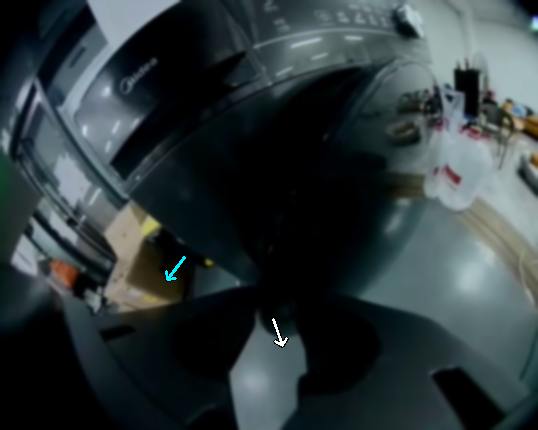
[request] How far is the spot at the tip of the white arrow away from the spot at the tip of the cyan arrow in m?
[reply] approximately 0.801 m
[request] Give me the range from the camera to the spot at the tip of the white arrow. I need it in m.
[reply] approximately 0.498 m
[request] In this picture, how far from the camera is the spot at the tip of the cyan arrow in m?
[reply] approximately 0.794 m
